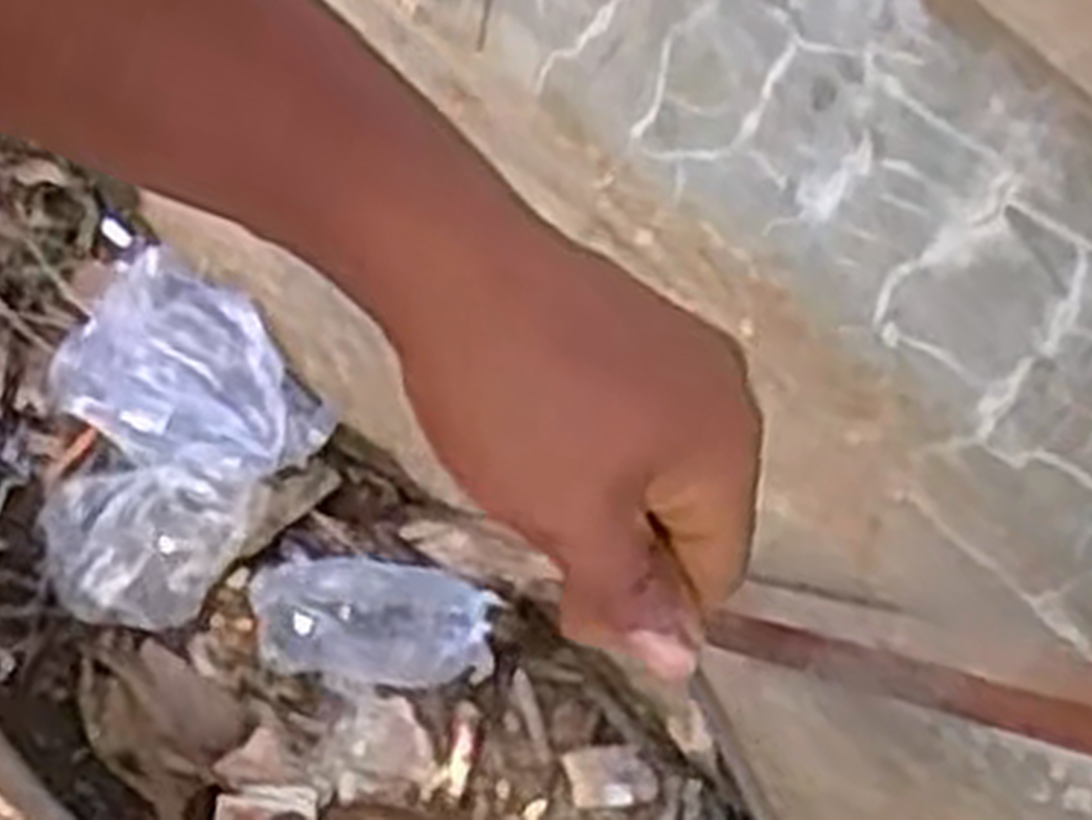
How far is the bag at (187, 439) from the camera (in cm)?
187.1
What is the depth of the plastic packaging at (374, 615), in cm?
184.3
